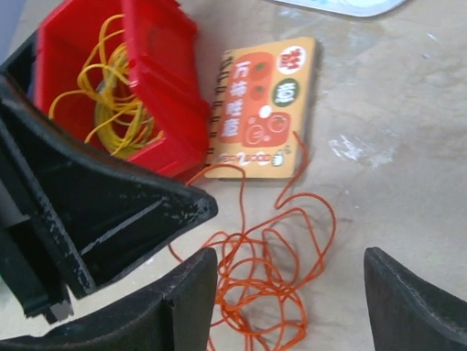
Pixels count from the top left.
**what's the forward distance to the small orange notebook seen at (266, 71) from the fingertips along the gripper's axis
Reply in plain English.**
In the gripper's forward direction, the gap from the tips to the small orange notebook seen at (266, 71) measures 18.2 cm.

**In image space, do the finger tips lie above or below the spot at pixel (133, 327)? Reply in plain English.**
The finger tips appear above the spot at pixel (133, 327) in the frame.

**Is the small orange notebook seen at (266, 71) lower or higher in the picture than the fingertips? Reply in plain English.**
In the picture, the small orange notebook seen at (266, 71) appears higher than the fingertips.

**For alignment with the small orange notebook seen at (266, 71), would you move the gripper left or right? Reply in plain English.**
In the photo, the small orange notebook seen at (266, 71) is found to the left of the gripper.

